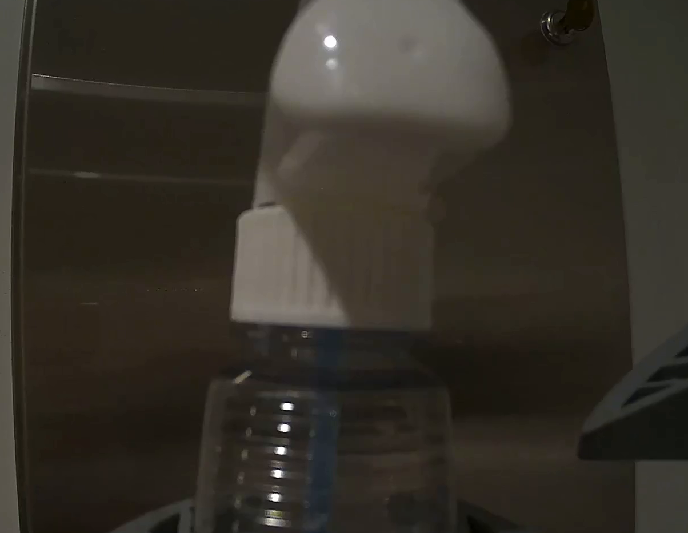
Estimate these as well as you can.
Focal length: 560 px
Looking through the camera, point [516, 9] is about 0.31 m away.
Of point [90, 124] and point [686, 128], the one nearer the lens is point [90, 124].
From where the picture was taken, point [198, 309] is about 0.24 m away.
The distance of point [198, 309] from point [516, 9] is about 0.24 m.
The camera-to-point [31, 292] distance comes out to 0.22 m.
